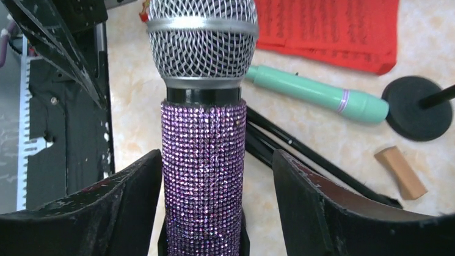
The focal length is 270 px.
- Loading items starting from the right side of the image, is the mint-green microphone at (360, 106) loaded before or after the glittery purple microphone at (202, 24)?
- Before.
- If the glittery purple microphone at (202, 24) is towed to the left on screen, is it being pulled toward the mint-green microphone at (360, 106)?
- No.
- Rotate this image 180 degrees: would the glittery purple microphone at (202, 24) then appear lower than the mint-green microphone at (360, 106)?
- Yes.
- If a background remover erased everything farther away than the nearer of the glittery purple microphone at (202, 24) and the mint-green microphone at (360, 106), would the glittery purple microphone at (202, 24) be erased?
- No.
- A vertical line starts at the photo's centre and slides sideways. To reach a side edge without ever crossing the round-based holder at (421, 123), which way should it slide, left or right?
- Left.
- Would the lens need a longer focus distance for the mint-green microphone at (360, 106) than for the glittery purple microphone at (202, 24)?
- Yes.
